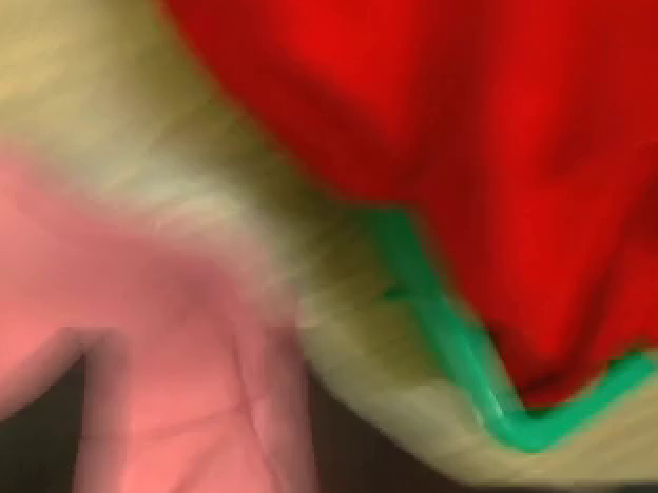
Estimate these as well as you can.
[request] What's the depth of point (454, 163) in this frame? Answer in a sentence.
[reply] Measured from the camera, point (454, 163) is 9.6 inches away.
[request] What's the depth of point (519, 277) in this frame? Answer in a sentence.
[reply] Measured from the camera, point (519, 277) is 9.8 inches away.
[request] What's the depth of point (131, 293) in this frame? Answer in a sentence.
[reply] Measured from the camera, point (131, 293) is 12.0 inches away.
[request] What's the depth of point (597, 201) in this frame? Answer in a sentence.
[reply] Measured from the camera, point (597, 201) is 9.6 inches away.
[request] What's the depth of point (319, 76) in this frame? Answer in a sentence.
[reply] Measured from the camera, point (319, 76) is 9.2 inches away.
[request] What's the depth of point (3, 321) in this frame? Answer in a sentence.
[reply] Measured from the camera, point (3, 321) is 11.3 inches away.
